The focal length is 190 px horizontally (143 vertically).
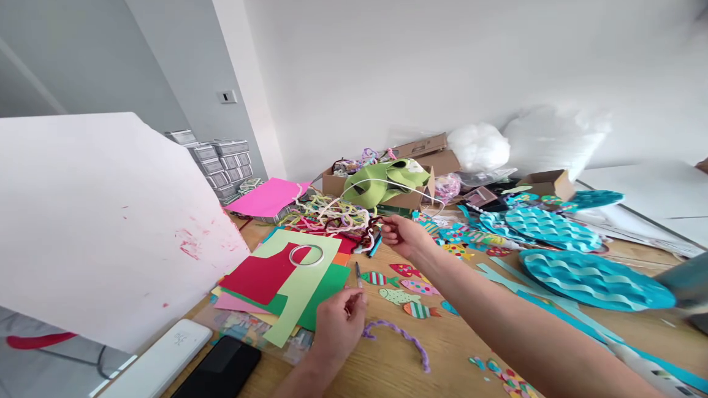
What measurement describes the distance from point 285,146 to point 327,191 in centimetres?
89.8

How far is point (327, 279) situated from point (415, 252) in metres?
0.214

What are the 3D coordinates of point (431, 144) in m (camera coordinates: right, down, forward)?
(0.335, -0.319, 0.914)

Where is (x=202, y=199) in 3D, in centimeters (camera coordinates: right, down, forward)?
(-28.1, 0.2, 32.1)

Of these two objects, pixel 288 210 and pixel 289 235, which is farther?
pixel 288 210

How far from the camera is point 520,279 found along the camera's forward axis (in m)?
0.471

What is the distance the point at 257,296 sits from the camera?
1.198ft

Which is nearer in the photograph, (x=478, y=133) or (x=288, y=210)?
(x=288, y=210)

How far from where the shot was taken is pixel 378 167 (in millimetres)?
491

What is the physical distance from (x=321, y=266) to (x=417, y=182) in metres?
0.374

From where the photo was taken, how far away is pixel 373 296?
1.290ft

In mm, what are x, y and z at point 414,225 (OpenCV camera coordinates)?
(99, 59, 344)

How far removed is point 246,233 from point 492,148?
96.3 centimetres

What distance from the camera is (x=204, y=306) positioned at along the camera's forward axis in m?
0.340

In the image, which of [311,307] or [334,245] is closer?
[311,307]

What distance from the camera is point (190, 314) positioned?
32.7 centimetres

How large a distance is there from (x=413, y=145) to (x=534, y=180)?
48.7 centimetres

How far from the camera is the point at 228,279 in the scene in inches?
15.76

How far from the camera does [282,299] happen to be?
1.190 ft

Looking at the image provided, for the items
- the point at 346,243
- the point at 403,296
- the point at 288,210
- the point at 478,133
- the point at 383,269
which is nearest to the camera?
the point at 403,296

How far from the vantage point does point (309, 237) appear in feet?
1.757

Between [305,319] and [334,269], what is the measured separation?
0.132 m

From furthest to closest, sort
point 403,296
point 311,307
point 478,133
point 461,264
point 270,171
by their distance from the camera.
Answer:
point 270,171, point 478,133, point 403,296, point 311,307, point 461,264
